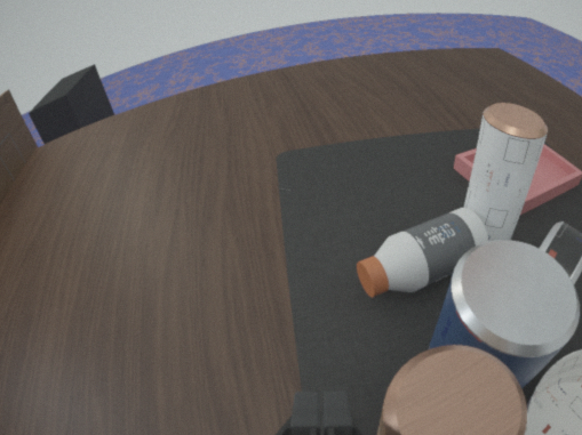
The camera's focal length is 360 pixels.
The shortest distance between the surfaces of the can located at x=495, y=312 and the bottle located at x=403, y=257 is 38 mm.
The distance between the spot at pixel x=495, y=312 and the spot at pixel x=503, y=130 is 143 mm.
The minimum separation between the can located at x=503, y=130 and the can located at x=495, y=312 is 83 mm.
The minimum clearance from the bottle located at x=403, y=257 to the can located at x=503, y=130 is 5 mm.
